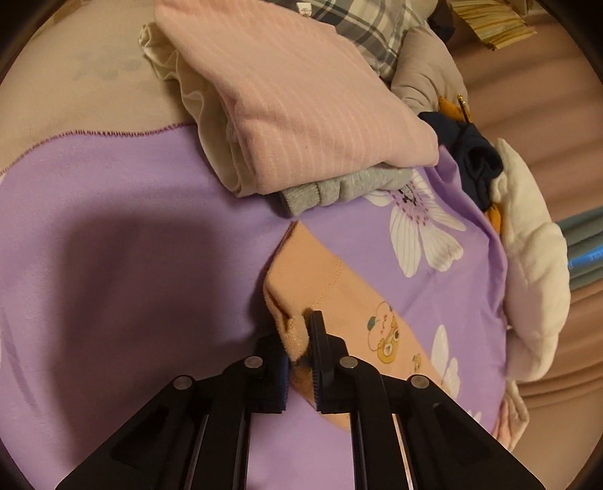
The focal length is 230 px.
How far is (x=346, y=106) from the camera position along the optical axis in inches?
4.00

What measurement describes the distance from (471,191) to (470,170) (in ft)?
0.151

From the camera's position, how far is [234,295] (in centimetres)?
10.5

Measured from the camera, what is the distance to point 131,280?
77mm

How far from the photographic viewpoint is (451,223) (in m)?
0.306

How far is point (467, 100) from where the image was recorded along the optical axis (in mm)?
517

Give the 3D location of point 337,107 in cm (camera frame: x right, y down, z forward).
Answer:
(1.8, -7.5, 9.7)

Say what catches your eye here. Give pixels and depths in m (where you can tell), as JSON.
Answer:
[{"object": "white plush pillow", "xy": [531, 256]}, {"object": "folded pink striped garment", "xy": [294, 98], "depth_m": 0.084}]

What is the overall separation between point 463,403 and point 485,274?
268 mm

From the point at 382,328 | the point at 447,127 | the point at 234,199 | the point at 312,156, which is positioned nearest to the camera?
the point at 312,156

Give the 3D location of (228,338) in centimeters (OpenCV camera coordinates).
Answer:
(-3.3, 3.6, 9.8)

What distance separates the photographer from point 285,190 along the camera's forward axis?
11.3cm

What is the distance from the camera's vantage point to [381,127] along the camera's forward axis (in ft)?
0.375

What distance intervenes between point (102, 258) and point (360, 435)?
0.355 feet

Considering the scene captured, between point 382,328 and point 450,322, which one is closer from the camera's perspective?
point 382,328

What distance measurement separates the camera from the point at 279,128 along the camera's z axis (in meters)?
0.081

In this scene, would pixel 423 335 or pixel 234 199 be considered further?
pixel 423 335

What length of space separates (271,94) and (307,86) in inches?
0.92
